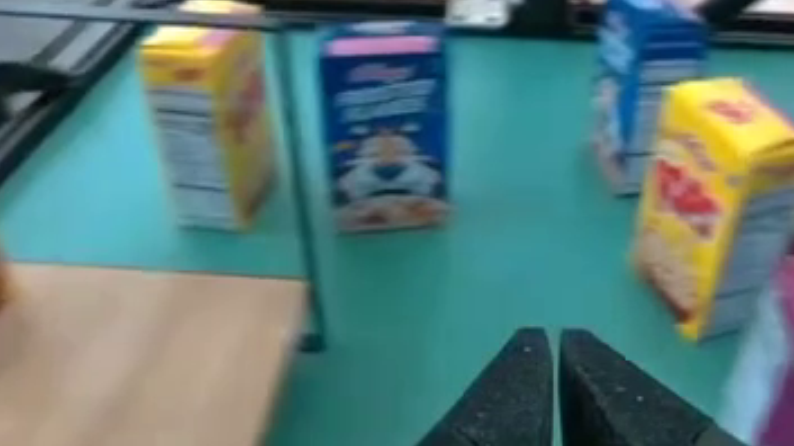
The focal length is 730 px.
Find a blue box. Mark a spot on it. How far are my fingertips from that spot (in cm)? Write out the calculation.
Where the fingertips would meet: at (555, 359), depth ≈ 11.0 cm
Blue box: at (383, 57), depth ≈ 38.7 cm
Ahead = object depth − fingertip depth = 38.7 − 11.0 = 27.7 cm
Right of the fingertips ≈ -6.6 cm
Down from the fingertips ≈ -11.2 cm
Distance = √(ahead² + right² + down²) = √(27.7² + (-6.6)² + (-11.2)²) = 30.6 cm
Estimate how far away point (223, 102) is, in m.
0.400
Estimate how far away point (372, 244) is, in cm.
45.0
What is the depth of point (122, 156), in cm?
50.7
